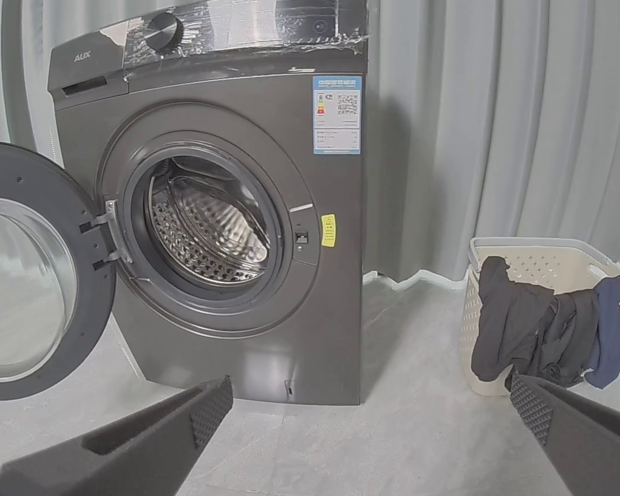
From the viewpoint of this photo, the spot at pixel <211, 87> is 40.3 centimetres away.
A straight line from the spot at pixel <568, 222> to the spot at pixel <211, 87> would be 133.5 centimetres long.
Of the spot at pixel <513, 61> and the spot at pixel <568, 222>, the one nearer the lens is the spot at pixel <513, 61>.
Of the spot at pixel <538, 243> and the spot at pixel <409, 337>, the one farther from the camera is the spot at pixel <409, 337>.
